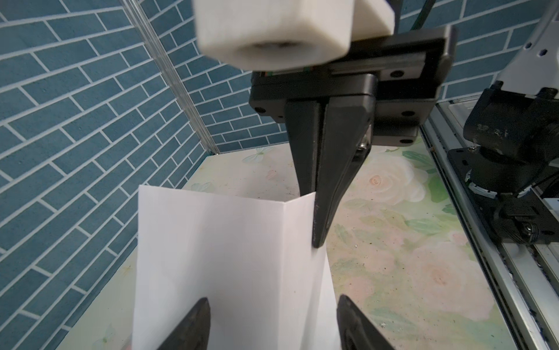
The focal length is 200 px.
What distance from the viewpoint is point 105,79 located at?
1.665 ft

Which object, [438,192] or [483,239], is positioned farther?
[438,192]

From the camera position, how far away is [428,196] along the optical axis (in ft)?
1.163

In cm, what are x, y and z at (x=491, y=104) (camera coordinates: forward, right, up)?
(25.2, 28.3, 10.5)

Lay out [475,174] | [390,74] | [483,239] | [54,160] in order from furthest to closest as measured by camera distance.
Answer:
[54,160], [475,174], [483,239], [390,74]

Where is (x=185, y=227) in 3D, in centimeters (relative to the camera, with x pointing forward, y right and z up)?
(9.9, -4.3, -1.7)

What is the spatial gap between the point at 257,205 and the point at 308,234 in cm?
4.1

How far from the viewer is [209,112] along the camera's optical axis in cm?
74.0

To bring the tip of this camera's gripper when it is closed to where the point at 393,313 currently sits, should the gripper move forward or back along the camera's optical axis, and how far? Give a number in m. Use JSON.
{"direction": "forward", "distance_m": 0.160}

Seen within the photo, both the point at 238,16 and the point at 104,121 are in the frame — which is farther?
the point at 104,121

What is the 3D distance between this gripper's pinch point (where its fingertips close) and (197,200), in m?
0.059

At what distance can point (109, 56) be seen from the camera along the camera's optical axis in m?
0.518

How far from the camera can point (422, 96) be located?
0.338 ft

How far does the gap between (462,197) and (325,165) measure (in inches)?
14.44

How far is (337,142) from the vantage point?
0.102 meters

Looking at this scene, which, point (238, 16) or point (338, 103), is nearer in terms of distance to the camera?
point (238, 16)

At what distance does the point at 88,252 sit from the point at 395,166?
73.4 centimetres

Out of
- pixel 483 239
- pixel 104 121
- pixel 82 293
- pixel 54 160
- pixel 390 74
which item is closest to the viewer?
pixel 390 74

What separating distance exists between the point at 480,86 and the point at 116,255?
1007mm

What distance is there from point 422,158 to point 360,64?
0.428 metres

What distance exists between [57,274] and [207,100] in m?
0.595

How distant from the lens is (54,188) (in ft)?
1.363

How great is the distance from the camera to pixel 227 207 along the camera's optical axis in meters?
0.087

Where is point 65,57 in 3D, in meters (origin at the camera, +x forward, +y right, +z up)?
(0.441, -0.462, 0.284)

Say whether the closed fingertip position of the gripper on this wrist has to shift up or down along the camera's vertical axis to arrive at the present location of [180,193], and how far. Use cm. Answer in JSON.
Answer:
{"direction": "up", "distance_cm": 5.0}

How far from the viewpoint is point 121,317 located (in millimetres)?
391

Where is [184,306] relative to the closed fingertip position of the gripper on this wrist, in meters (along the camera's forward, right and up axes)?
(0.008, -0.045, -0.005)
